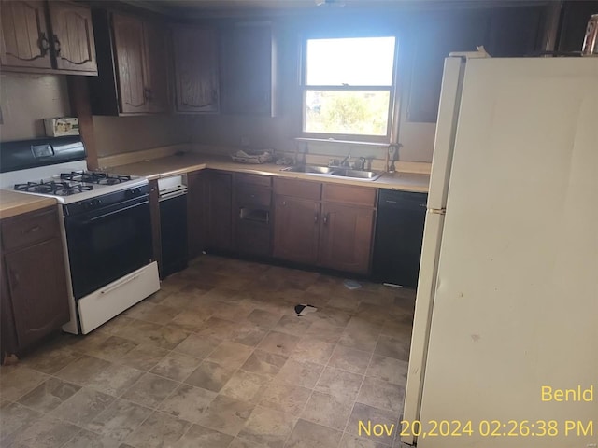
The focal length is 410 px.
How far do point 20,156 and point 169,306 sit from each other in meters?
1.39

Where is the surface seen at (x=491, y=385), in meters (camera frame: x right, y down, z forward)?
(0.75, 0.63, 1.62)

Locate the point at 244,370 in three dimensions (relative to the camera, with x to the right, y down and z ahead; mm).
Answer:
(-311, 831, 2355)

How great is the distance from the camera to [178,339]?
104 inches

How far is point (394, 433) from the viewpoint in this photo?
6.34 ft

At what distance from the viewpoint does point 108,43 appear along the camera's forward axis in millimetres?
3043

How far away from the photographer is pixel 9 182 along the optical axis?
262 centimetres

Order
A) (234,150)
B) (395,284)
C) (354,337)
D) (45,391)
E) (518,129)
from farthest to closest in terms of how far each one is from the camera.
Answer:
(234,150), (395,284), (354,337), (45,391), (518,129)

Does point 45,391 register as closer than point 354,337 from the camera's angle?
Yes

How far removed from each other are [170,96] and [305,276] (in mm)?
2006

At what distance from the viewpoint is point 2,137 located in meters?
2.65

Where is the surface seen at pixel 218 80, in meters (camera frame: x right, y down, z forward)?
(-0.76, -1.35, 3.90)

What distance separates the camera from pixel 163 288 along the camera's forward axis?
3.29 m

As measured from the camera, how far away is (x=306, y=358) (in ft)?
8.13

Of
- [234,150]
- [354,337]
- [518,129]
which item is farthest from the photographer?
[234,150]

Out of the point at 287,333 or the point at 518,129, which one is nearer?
the point at 518,129

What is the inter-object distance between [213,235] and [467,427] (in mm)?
2793

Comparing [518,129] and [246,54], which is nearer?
[518,129]

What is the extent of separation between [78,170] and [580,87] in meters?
3.13

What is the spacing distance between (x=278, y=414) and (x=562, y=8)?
292cm

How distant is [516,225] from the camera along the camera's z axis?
144cm

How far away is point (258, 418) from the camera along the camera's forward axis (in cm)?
200

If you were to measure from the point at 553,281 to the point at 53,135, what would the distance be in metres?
3.11
